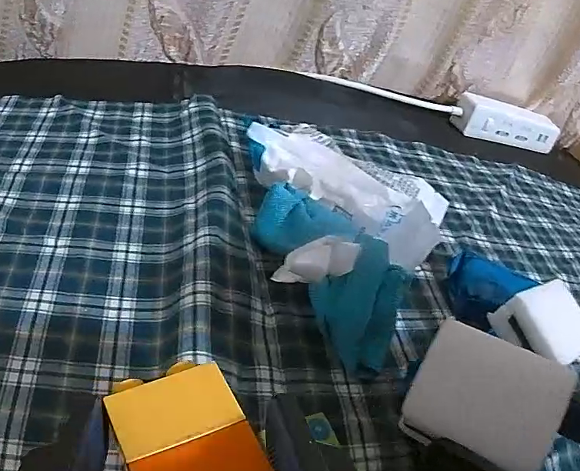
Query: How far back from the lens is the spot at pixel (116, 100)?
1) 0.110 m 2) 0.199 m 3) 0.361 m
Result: 3) 0.361 m
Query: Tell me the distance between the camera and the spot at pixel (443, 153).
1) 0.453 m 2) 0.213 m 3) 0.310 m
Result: 1) 0.453 m
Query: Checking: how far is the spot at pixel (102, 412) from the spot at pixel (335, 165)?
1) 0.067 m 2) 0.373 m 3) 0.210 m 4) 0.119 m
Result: 3) 0.210 m
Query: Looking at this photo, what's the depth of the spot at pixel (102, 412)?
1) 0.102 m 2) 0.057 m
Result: 1) 0.102 m
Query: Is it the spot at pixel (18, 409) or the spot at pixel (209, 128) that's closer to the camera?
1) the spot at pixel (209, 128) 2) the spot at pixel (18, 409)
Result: 2) the spot at pixel (18, 409)
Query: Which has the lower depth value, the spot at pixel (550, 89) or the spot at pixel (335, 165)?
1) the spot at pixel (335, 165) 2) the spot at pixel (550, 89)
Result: 1) the spot at pixel (335, 165)
